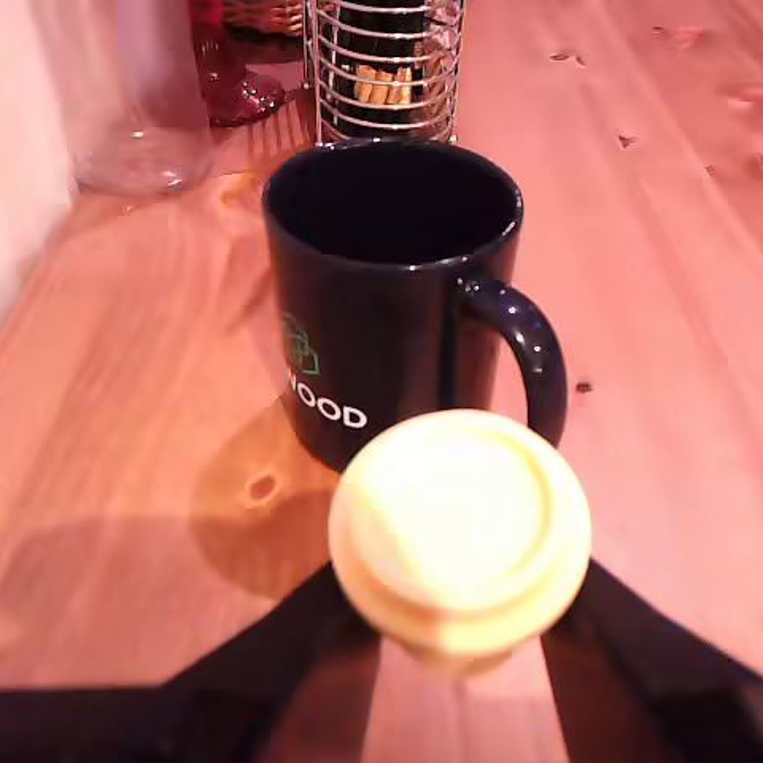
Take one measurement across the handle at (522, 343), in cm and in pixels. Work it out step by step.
True size ≈ 5.0 cm
Endpoints: (488, 276), (563, 422)
Size in pixels = √((563 − 488)² + (422 − 276)²) = 164 px
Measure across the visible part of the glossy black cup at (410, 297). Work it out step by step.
True size ≈ 7.4 cm
Endpoints: (281, 312), (508, 287)
Size in pixels = √((508 − 281)² + (312 − 287)²) = 228 px
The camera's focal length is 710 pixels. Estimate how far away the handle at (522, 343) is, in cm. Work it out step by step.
Depth = focal length × true size / size in pixels = 710 × 5.0 / 164 = 21.6 cm
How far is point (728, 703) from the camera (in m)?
0.055
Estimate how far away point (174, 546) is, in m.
0.243
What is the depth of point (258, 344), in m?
0.319
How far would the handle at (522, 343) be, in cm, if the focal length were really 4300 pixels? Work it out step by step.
Depth = focal length × true size / size in pixels = 4300 × 5.0 / 164 = 131.1 cm
